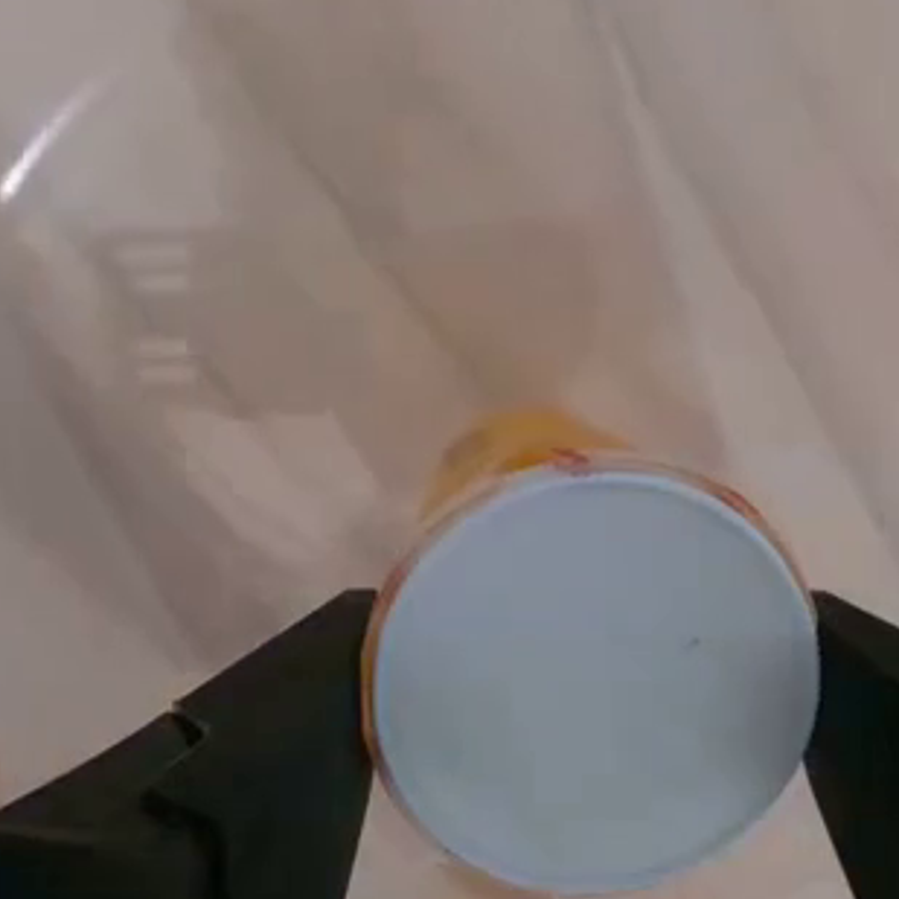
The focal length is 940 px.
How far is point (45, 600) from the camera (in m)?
0.179
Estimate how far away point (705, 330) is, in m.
0.184
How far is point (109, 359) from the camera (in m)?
0.167
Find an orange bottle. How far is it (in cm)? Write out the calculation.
Pixel: (586, 676)
Edge pixels: (388, 579), (794, 769)
Span in pixels = √((794 − 388)² + (769 − 579)²) = 448 px
True span ≈ 4.5 cm
Distance from the camera = focal length × true span ÷ span in pixels = 940 × 4.5 ÷ 448 = 9.4 cm
